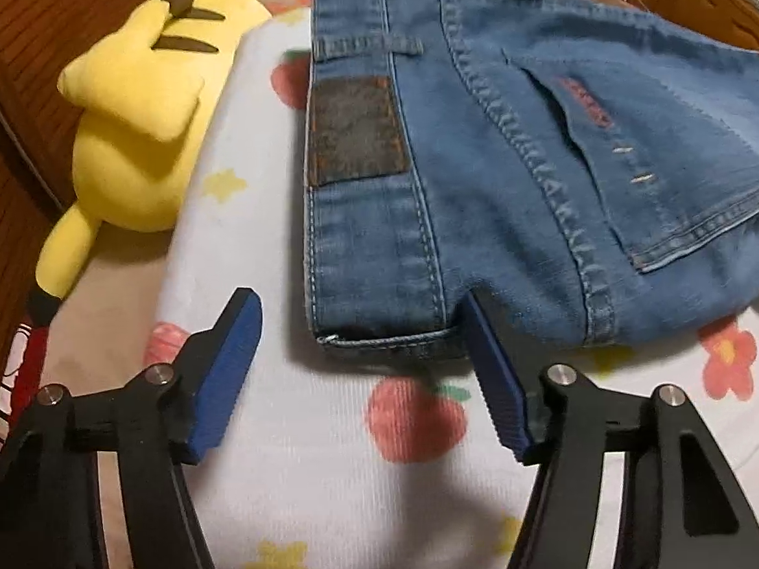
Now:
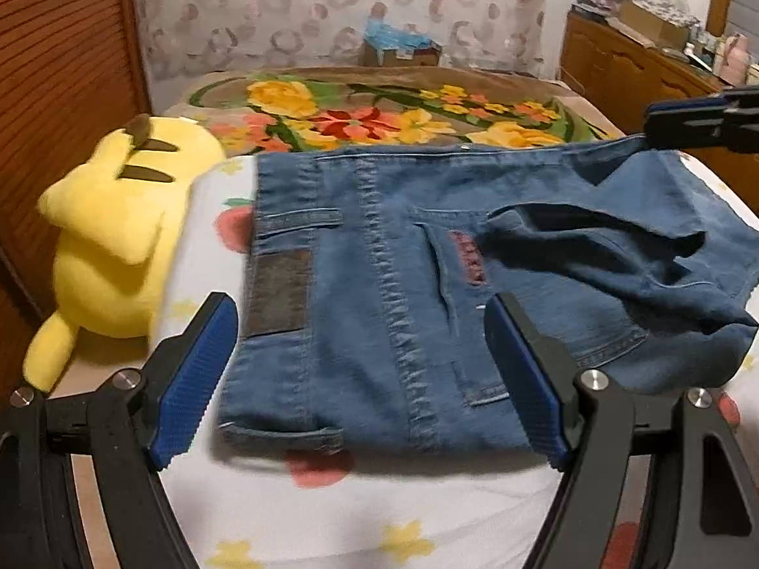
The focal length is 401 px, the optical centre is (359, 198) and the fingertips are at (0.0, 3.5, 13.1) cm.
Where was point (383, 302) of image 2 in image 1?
[511, 145]
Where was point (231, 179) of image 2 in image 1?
[285, 30]
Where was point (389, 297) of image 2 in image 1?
[517, 140]
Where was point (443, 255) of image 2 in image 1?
[560, 96]
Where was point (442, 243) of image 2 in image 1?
[553, 84]
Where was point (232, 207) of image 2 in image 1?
[286, 61]
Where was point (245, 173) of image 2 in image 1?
[303, 21]
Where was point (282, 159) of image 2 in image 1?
out of view
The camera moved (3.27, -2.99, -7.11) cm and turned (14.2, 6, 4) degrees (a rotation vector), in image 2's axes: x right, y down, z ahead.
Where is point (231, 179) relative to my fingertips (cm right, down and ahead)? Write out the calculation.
Same point in image 1: (285, 30)
Lens distortion: too large to triangulate
Depth: about 35.9 cm
Right of the camera: about -11.9 cm
Down from the camera: about -1.8 cm
Offset = (right, down, depth) - fingertips = (-11.9, -1.8, 35.9) - (0.0, 3.5, 13.1) = (-11.9, -5.3, 22.8) cm
If I closed now, would that point be between the fingertips? no
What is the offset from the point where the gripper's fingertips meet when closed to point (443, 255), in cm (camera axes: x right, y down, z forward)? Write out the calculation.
Same point in image 1: (560, 96)
Lens distortion: too large to triangulate
Depth: about 24.6 cm
Right of the camera: about 5.3 cm
Down from the camera: about 3.6 cm
Offset = (right, down, depth) - fingertips = (5.3, 3.6, 24.6) - (0.0, 3.5, 13.1) = (5.3, 0.1, 11.5) cm
If I closed now, would that point be between the fingertips? no
